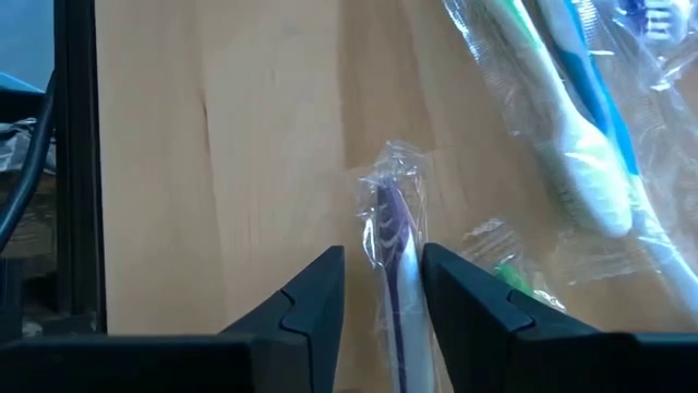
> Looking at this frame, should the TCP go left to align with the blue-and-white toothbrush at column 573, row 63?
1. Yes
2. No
2
